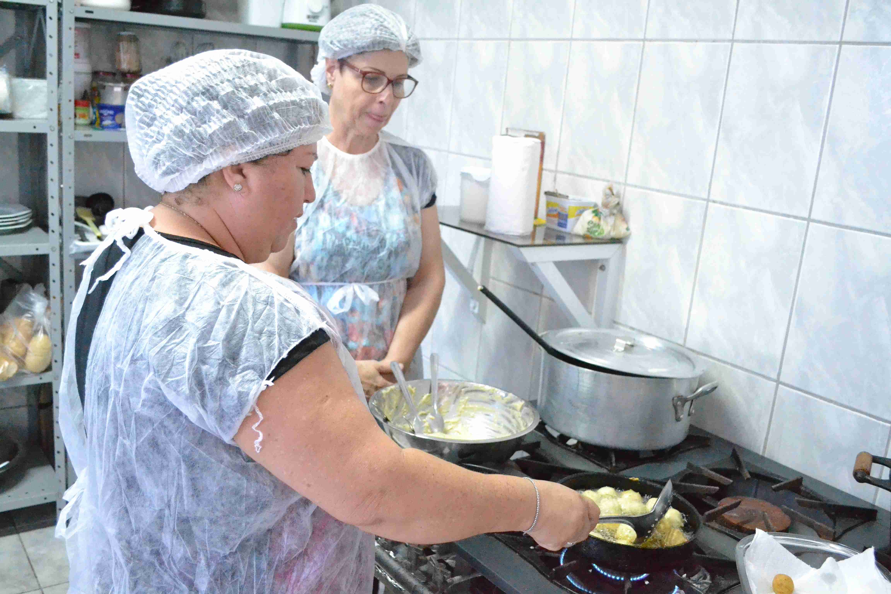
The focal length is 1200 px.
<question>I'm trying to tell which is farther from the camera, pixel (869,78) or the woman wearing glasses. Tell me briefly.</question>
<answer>That would be the woman wearing glasses.</answer>
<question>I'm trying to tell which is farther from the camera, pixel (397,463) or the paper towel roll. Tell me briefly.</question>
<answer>That would be the paper towel roll.</answer>
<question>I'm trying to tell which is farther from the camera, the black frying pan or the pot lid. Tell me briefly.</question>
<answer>That would be the pot lid.</answer>
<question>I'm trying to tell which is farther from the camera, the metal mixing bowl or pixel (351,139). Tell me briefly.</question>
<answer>That would be pixel (351,139).</answer>
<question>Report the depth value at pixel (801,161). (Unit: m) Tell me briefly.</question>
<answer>The camera is 2.35 metres from pixel (801,161).</answer>
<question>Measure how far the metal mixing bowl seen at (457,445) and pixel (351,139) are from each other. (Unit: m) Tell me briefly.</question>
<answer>About 0.82 metres, straight-line.</answer>
